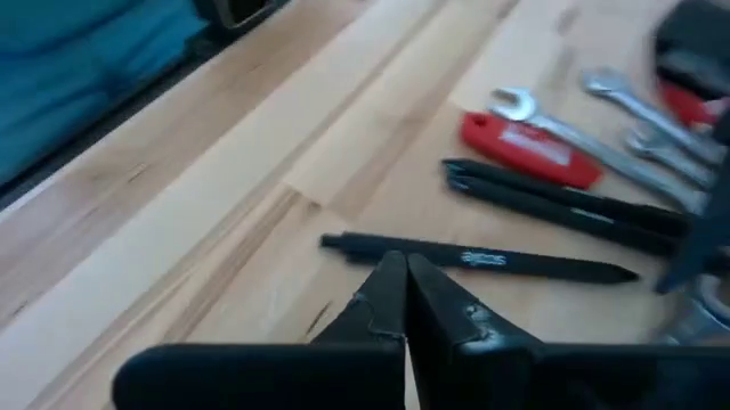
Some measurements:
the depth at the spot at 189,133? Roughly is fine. 204 mm
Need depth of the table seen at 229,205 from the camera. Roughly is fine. 183 mm
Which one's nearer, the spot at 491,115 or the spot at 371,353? the spot at 371,353
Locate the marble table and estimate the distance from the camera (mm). I can't spot any marble table.
